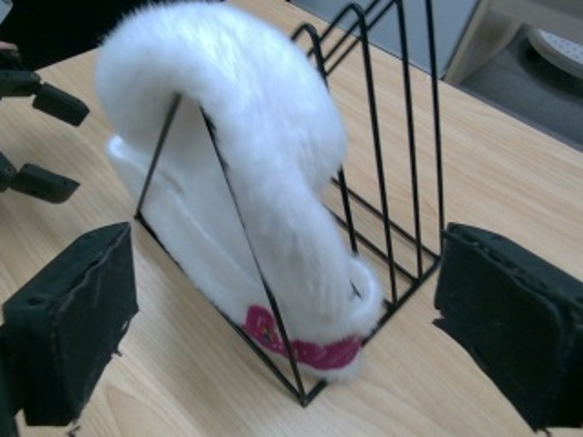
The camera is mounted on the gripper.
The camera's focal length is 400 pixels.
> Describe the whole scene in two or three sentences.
A fluffy white item that looks like a slipper, with pink decoration, sits in a black wire rack on a light wooden table. Dark gripper fingers frame the lower left and right of the view, and more dark mechanical fingers are visible at the upper left.
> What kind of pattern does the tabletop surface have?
Light wood grain
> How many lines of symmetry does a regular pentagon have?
Five
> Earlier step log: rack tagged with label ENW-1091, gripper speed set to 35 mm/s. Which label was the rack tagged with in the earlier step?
ENW-1091
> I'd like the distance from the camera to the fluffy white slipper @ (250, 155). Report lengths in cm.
15.4 cm
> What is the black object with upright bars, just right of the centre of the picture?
A wire rack
